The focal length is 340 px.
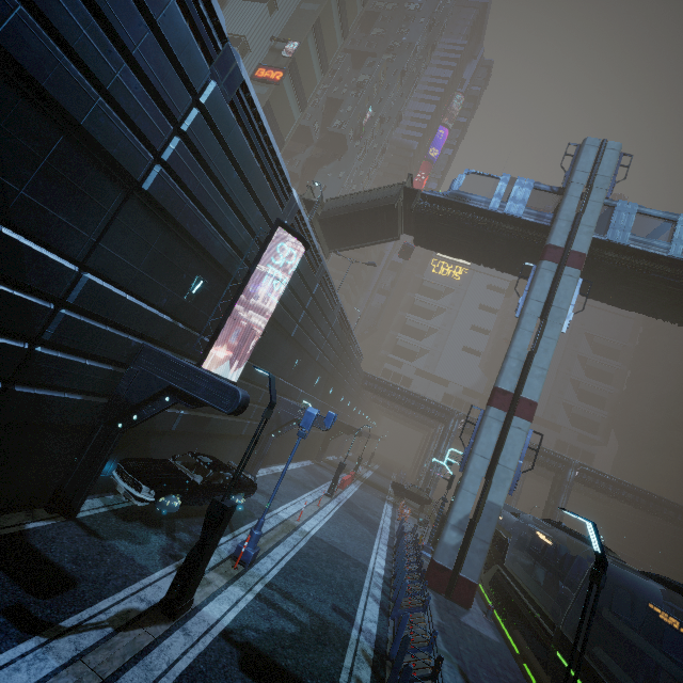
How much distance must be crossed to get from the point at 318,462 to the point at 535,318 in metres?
26.4

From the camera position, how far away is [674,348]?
7562 centimetres

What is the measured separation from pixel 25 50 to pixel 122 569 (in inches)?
414

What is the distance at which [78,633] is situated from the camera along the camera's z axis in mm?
6141

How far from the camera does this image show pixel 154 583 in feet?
26.9

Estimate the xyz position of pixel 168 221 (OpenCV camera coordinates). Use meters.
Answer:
(-4.81, -3.33, 9.48)

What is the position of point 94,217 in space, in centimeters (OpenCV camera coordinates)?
(-556, -280, 768)

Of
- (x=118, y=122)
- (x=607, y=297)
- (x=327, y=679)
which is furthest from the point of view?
(x=607, y=297)

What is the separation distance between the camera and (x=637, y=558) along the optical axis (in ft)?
140

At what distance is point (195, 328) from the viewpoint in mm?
12477

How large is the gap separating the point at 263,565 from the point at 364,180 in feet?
196

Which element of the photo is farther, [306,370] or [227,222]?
[306,370]

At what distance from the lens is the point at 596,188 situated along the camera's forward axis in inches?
795

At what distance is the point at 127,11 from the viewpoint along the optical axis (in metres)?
6.64

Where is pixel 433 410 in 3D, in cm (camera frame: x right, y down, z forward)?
(1175, 876, 4347)

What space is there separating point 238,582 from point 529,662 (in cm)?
1343

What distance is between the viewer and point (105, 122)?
699 cm

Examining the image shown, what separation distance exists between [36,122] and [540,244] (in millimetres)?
23678

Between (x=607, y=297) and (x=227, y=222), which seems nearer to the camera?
(x=227, y=222)

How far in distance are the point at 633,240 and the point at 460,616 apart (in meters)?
22.2

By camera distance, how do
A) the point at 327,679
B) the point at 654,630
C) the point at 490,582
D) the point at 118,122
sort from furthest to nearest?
the point at 490,582 → the point at 654,630 → the point at 327,679 → the point at 118,122

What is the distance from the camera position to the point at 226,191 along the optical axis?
10789mm

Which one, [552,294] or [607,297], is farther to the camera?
[607,297]
